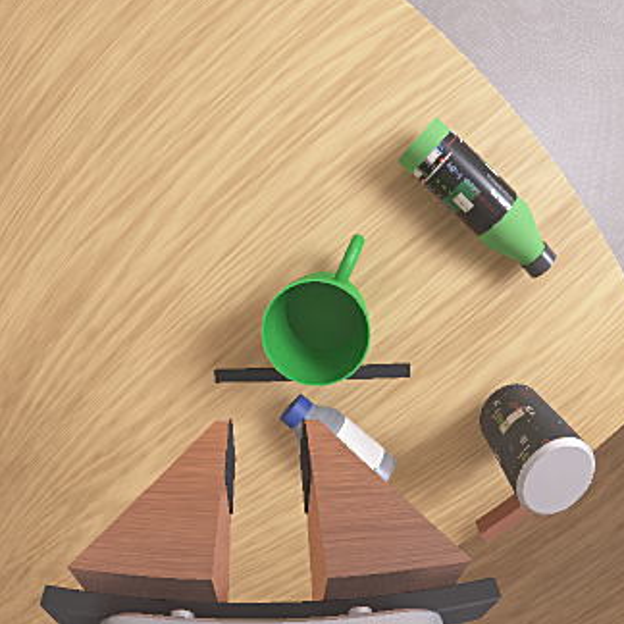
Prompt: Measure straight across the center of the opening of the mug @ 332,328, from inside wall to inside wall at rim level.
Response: 2.9 inches

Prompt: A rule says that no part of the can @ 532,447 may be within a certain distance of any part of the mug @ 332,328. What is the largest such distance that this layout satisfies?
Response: 5.3 inches

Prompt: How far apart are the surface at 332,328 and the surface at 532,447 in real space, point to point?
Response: 7.7 inches

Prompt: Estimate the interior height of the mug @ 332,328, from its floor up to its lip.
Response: 3.3 inches

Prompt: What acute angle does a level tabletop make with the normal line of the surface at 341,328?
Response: 89°

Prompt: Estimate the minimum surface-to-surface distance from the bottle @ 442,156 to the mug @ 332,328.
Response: 2.6 inches

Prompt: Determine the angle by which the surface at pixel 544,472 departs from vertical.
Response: 90°

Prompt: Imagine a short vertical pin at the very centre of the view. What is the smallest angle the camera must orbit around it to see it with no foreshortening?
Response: 78°

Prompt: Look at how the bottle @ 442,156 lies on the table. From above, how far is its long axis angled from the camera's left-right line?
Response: 41°

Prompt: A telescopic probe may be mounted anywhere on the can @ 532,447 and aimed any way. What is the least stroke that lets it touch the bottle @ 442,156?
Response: 3.9 inches

